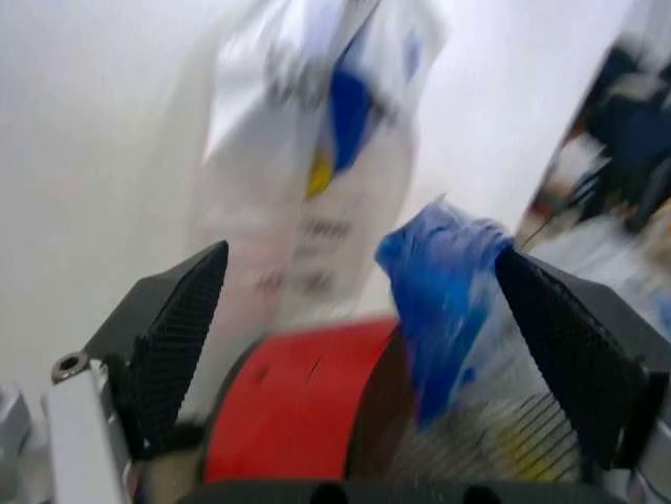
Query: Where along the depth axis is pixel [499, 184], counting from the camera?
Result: 60.8 centimetres
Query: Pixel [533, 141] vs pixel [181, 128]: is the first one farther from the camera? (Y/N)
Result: Y
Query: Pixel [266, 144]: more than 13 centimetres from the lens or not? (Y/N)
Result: Y
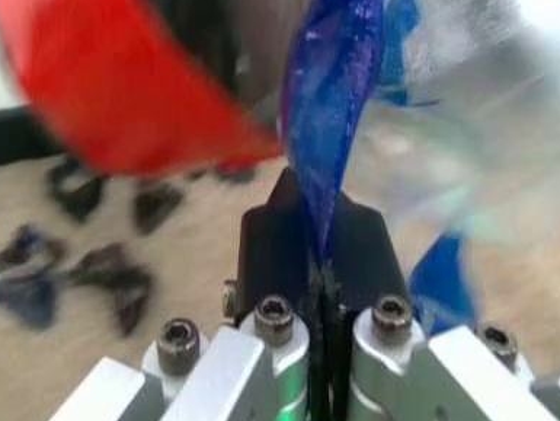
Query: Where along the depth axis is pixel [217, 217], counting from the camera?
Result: 52.9 centimetres
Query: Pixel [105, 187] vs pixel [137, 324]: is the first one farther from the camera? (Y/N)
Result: Y
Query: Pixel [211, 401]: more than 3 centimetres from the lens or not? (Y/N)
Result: Y
